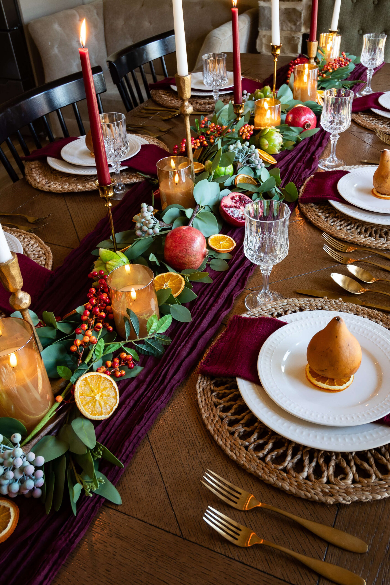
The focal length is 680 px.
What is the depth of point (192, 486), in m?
0.904
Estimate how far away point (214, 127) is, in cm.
156.5
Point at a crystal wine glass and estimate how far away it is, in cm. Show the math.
Position in the image: (265, 244)
Edges: (258, 307), (268, 200)
Size in pixels = √((268 − 258)² + (307 − 200)²) = 107 px
Physical size ≈ 18.0 cm
Distance = focal length × physical size / size in pixels = 680 × 18.0 / 107 = 114.4 cm
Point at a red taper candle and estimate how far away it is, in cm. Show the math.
Position in the image: (93, 114)
Edges: (84, 18), (104, 184)
Size in pixels = √((104 − 84)² + (184 − 18)²) = 167 px
Physical size ≈ 25.1 cm
Distance = focal length × physical size / size in pixels = 680 × 25.1 / 167 = 102.2 cm
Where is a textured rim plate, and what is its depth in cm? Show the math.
Position in the image: (84, 154)
Edges: (61, 155), (140, 146)
Size in pixels = √((140 − 61)² + (155 − 146)²) = 80 px
Physical size ≈ 19.5 cm
Distance = focal length × physical size / size in pixels = 680 × 19.5 / 80 = 165.8 cm
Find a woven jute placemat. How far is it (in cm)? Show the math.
Position in the image: (73, 181)
Edges: (28, 181), (168, 151)
Size in pixels = √((168 − 28)² + (181 − 151)²) = 143 px
Physical size ≈ 33.7 cm
Distance = focal length × physical size / size in pixels = 680 × 33.7 / 143 = 160.3 cm
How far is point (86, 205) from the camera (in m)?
1.516
